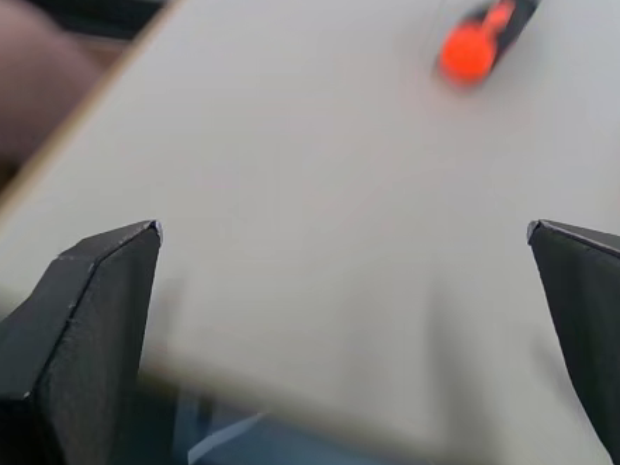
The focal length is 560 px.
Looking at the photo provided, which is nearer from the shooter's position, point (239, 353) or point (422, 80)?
point (239, 353)

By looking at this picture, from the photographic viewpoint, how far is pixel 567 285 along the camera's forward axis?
94 mm

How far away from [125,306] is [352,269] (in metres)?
0.090

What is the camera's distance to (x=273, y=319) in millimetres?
151

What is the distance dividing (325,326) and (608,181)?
0.434ft

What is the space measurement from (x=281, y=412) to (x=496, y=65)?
18.0 centimetres

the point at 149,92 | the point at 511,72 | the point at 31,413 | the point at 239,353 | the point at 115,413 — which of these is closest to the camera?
the point at 31,413

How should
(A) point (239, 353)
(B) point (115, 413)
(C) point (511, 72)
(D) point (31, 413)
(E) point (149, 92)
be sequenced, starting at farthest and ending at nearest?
1. (C) point (511, 72)
2. (E) point (149, 92)
3. (A) point (239, 353)
4. (B) point (115, 413)
5. (D) point (31, 413)

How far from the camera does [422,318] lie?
0.162 m

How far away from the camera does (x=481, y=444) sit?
145 millimetres

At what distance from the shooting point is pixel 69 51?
46.7 cm

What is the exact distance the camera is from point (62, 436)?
0.063 m

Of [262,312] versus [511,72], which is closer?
[262,312]

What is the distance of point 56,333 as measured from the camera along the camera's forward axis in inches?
2.54

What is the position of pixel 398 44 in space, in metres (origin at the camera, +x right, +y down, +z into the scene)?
(0.038, -0.081, 0.238)

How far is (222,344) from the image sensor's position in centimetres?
14.5

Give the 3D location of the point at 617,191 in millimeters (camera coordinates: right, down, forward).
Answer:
(116, -15, 211)

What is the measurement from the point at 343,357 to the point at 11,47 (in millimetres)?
415

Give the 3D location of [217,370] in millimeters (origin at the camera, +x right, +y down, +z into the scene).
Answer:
(-23, 35, 141)

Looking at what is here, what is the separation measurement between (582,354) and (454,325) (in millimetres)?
74

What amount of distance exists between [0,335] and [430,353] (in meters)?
0.117

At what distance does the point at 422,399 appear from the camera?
148 millimetres
